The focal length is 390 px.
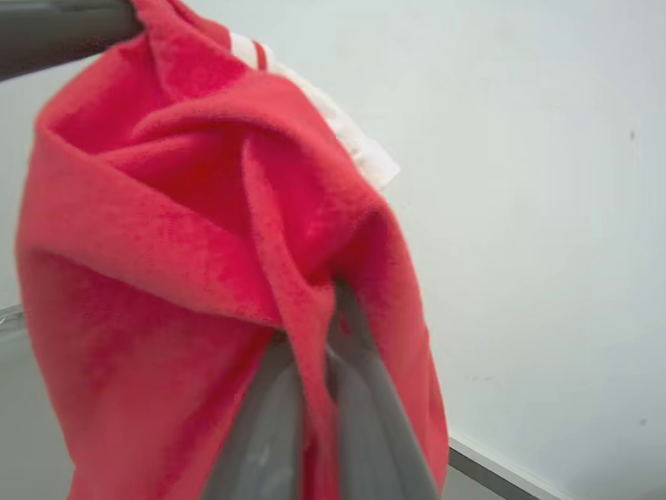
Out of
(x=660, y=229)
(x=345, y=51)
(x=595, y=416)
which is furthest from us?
(x=345, y=51)

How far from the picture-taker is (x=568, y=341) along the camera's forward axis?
0.526 metres

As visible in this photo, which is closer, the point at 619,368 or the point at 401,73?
the point at 619,368

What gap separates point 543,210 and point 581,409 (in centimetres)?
29.0

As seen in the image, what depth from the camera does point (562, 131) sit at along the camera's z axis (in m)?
0.482

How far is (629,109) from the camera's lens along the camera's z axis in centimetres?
43.6

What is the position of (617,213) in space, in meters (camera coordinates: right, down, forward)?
(0.340, -0.045, 0.463)

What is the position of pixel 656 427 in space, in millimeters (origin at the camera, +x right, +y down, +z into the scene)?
(419, 230, 476)

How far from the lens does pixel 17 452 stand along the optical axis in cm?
64.4

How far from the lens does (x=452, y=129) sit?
1.869 ft

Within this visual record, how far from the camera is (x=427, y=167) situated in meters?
0.605

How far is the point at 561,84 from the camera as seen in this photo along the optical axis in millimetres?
473

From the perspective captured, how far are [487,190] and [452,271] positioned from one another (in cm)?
13.5

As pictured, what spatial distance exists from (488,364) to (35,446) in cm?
80.1

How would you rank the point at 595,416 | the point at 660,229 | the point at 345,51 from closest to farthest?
1. the point at 660,229
2. the point at 595,416
3. the point at 345,51

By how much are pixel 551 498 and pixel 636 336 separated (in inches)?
12.03

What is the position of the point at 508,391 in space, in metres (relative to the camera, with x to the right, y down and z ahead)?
(0.274, 0.220, 0.595)

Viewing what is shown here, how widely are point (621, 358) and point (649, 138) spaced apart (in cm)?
27.1

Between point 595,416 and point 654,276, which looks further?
point 595,416

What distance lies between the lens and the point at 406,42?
1.912ft

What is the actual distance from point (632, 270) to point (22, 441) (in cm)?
100.0

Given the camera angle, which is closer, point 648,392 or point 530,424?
point 648,392

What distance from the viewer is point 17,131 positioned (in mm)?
796
